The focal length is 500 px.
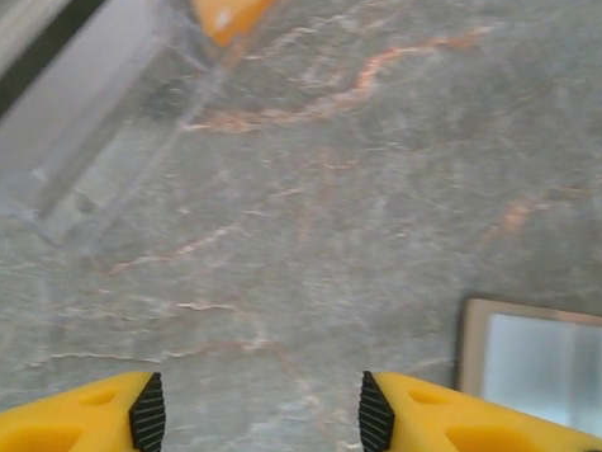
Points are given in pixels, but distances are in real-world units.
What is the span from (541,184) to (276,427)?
19.6cm

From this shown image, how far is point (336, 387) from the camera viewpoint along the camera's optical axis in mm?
243

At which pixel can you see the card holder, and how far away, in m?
[58, 70], 0.149 m

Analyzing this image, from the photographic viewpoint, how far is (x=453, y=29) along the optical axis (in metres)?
0.273

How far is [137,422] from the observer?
77 millimetres

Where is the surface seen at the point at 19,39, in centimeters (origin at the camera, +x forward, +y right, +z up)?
(13.2, -7.9, 5.2)

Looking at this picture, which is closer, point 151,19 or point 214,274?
point 151,19

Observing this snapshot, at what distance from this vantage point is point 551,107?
0.971 ft

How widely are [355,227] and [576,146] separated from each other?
0.150 m

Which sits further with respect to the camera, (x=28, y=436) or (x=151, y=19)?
(x=151, y=19)

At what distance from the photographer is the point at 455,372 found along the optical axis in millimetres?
268

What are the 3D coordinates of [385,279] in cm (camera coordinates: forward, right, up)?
(25.4, 4.2, -2.7)

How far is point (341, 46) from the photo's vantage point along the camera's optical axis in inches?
9.79

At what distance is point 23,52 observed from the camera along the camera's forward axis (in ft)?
0.437

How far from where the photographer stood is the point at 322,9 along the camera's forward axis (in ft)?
0.805

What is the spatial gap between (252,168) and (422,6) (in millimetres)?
130

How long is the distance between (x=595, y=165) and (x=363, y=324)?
174 millimetres

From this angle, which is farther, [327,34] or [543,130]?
[543,130]

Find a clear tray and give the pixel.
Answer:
(47, 95)
